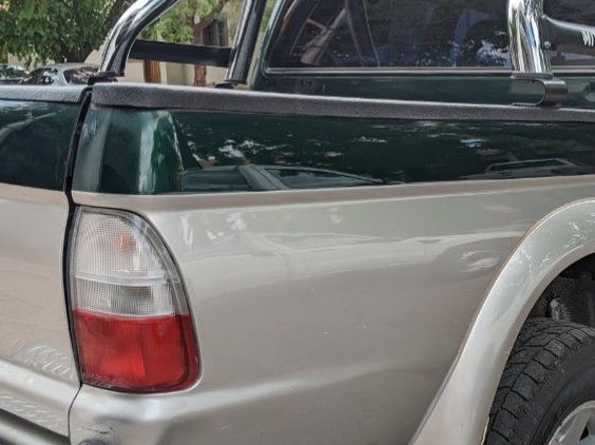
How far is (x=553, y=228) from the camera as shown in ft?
8.13

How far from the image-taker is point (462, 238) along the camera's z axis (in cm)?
226

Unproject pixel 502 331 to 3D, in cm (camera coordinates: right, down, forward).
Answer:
(46, 25, 231)

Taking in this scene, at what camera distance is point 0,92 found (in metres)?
2.06

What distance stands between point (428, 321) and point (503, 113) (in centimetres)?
54

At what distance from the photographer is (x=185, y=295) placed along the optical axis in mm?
1818

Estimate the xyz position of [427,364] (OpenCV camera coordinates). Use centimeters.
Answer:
(28, 31, 221)

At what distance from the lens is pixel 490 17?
11.2 feet

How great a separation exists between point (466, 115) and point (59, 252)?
37.1 inches

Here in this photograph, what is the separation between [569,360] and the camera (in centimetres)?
250

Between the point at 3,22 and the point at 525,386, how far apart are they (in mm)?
21990

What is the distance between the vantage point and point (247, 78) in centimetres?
412

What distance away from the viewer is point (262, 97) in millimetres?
1930

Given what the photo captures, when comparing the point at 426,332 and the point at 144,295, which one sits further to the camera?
the point at 426,332

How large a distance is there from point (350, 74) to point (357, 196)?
1.77 metres

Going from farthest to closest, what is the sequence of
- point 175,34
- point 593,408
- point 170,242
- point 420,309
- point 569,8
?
point 175,34
point 569,8
point 593,408
point 420,309
point 170,242

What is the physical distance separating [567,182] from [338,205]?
80cm

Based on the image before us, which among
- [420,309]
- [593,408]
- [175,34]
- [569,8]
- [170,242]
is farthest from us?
[175,34]

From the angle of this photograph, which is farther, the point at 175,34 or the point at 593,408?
the point at 175,34

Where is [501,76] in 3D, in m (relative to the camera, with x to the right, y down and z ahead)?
(0.63, -0.45, 3.19)

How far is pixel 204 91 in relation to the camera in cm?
186

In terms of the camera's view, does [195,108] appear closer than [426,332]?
Yes

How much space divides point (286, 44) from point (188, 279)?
2335 millimetres
